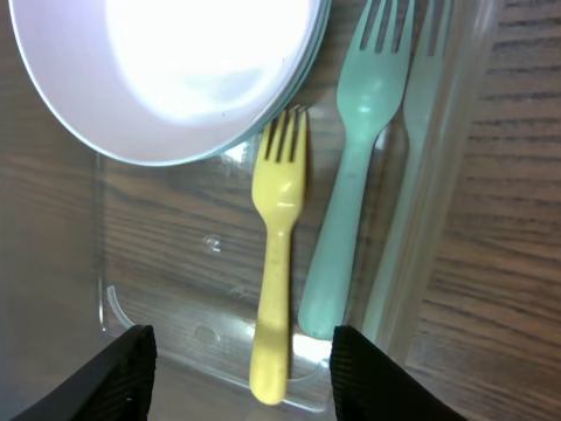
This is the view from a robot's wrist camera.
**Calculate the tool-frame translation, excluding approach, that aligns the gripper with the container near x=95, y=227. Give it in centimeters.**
Left: 9.3 cm / down: 4.2 cm

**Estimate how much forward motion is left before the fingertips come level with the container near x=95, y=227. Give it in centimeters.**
14.7 cm

